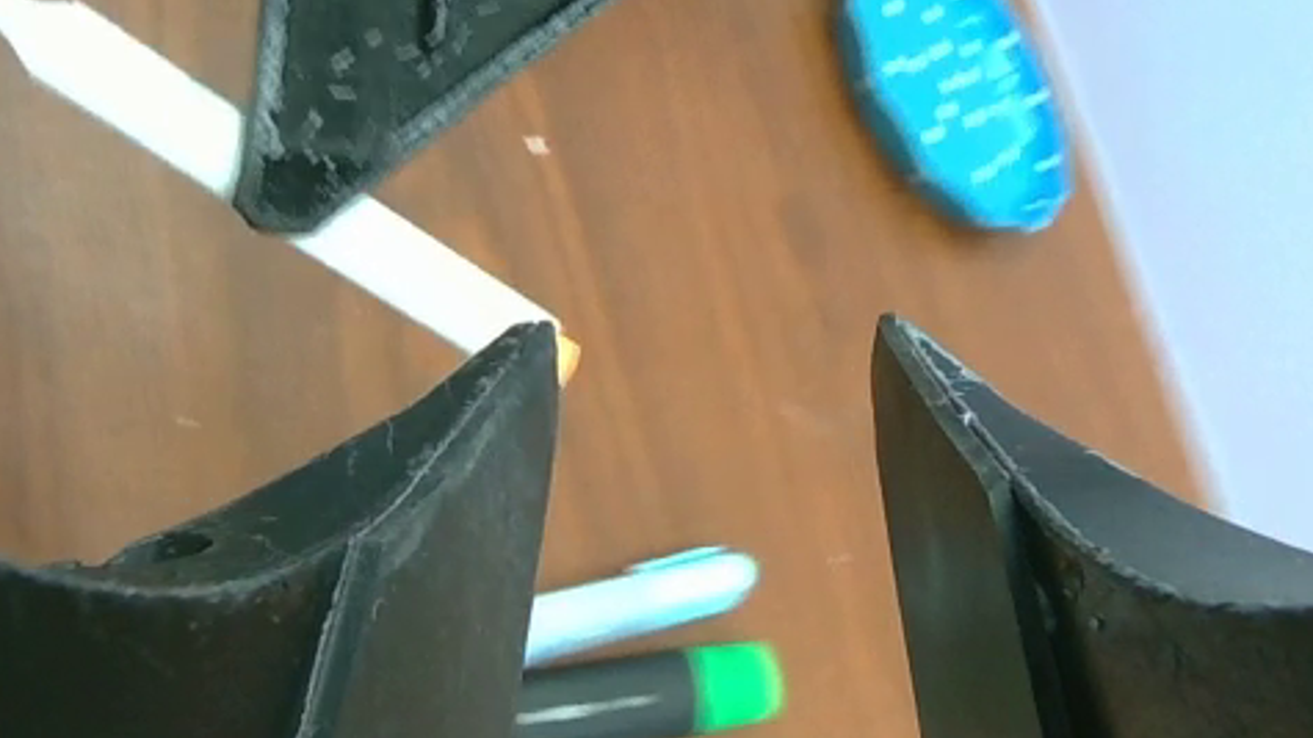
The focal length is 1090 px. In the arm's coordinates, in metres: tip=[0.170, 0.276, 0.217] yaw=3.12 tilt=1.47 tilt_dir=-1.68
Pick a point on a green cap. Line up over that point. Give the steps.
Green cap: at (739, 689)
Spot straight below the gripper: (215, 601)
Offset right in the image ≈ 0.171 m
Offset up in the image ≈ -0.005 m
Image right, in the arm's axes = (cos(yaw), sin(yaw)) = (cos(3.12), sin(3.12)) = (-1.000, 0.022)
Image up, in the arm's axes = (-sin(yaw), cos(yaw)) = (-0.022, -1.000)
Move = offset right × image right + offset up × image up = 0.171 × (-1.000, 0.022) + (-0.005) × (-0.022, -1.000) = (-0.171, 0.009) m
Goal = tip + move = (0.170, 0.276) + (-0.171, 0.009) = (-0.001, 0.285) m
Length of the move = √((-0.171)² + 0.009²) = 0.171 m
Lined up before moving (within 0.02 m)? 0.171 ≥ 0.02, so no
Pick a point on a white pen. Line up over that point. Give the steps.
White pen: at (76, 53)
Spot straight below the gripper: (215, 601)
Offset right in the image ≈ -0.081 m
Offset up in the image ≈ 0.035 m
Image right, in the arm's axes = (cos(yaw), sin(yaw)) = (cos(3.12), sin(3.12)) = (-1.000, 0.022)
Image up, in the arm's axes = (-sin(yaw), cos(yaw)) = (-0.022, -1.000)
Move = offset right × image right + offset up × image up = -0.081 × (-1.000, 0.022) + 0.035 × (-0.022, -1.000) = (0.080, -0.037) m
Goal = tip + move = (0.170, 0.276) + (0.080, -0.037) = (0.250, 0.239) m
Length of the move = √(0.080² + (-0.037)²) = 0.088 m
Lined up before moving (within 0.02 m)? 0.088 ≥ 0.02, so no
